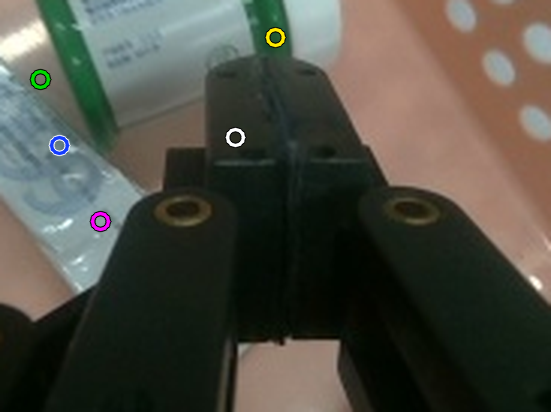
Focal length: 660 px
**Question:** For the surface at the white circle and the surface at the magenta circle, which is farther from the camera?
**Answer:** the surface at the magenta circle

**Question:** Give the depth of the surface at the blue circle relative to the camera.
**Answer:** ~13.5 centimetres

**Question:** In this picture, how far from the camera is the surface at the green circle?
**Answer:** ~14.8 centimetres

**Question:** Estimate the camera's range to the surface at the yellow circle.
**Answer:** ~12.6 centimetres

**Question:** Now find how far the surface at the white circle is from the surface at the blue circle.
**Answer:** ~6.2 centimetres

